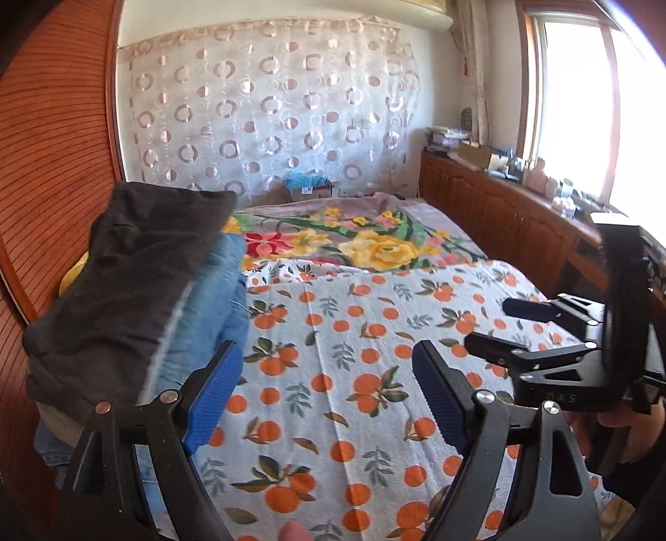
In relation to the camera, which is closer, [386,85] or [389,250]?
[389,250]

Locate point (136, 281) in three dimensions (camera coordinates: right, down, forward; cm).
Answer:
(-11.3, 0.1, 12.2)

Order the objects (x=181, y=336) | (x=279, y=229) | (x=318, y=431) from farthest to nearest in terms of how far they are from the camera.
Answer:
1. (x=279, y=229)
2. (x=318, y=431)
3. (x=181, y=336)

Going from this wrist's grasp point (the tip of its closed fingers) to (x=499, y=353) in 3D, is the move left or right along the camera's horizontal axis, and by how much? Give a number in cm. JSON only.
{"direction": "right", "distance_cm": 11.9}

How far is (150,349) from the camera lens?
0.105 meters

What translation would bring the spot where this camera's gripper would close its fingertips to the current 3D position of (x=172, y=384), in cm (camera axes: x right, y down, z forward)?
(-10.2, 3.5, 0.8)

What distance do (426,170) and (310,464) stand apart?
7.456 feet

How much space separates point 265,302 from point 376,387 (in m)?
0.177

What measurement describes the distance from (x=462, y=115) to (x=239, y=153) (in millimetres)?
1963

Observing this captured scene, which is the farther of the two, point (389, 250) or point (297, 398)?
point (389, 250)

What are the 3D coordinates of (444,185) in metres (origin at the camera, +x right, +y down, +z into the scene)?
(0.927, -0.737, 1.778)

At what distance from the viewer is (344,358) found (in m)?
0.260

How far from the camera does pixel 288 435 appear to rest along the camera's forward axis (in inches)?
7.47

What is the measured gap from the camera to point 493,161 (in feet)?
4.351

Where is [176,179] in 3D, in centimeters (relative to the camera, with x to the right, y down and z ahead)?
(-114.1, -75.5, 160.5)

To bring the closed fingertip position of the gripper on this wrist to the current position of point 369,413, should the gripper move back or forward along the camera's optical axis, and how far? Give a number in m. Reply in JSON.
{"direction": "forward", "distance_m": 0.078}

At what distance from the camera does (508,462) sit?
0.482ft

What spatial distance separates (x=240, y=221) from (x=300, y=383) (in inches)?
39.90

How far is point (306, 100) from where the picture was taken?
60.27 inches

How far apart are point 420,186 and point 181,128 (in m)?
2.019

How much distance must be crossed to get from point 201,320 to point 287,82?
1891mm

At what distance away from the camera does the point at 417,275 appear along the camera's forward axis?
380mm

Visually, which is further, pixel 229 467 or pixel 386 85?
pixel 386 85

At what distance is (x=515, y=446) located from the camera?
15.8cm

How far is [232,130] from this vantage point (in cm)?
152.5

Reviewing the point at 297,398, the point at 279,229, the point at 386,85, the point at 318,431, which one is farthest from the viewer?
the point at 386,85

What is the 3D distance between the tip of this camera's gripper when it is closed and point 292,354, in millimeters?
145
